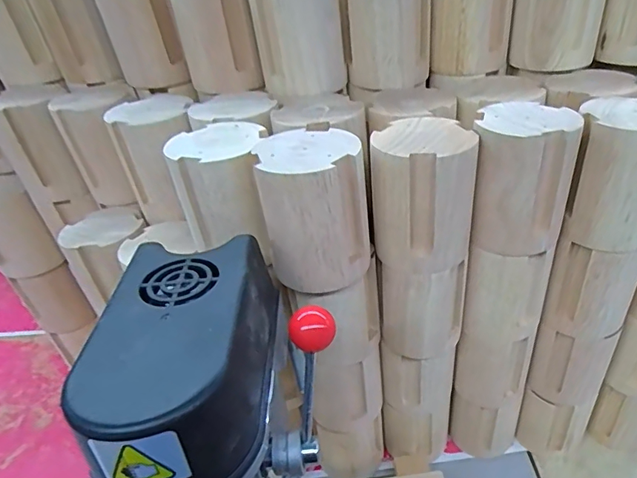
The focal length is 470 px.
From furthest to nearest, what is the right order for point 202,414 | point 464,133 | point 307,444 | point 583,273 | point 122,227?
1. point 122,227
2. point 583,273
3. point 464,133
4. point 307,444
5. point 202,414

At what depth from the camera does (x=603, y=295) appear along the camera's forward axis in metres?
0.377

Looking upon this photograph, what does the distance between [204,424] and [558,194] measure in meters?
0.291

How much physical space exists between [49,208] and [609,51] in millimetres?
606

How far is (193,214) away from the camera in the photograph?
377 mm

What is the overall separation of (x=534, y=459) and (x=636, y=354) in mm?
178

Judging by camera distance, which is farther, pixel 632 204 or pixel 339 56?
pixel 339 56

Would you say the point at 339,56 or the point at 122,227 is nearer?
the point at 339,56

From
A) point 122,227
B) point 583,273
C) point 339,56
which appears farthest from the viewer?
point 122,227

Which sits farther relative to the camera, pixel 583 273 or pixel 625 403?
pixel 625 403

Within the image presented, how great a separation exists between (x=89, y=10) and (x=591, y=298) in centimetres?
52.2

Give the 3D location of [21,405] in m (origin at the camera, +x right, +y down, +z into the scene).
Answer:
(-0.432, 0.247, 0.714)

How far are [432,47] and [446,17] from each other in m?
0.028

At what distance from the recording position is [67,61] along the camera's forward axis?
1.706 feet

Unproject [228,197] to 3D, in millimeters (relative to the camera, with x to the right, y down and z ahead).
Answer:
(-64, -28, 355)

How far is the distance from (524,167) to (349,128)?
14.0cm

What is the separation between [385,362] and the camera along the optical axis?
0.452 meters

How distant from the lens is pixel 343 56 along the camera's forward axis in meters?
0.447

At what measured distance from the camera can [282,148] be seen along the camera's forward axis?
34.3 cm

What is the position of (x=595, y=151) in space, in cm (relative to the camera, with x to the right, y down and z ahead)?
(20.2, -6.3, 33.0)

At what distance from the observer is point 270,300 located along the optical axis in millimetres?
333

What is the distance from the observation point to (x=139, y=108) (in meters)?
0.478

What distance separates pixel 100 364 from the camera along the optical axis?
0.241m
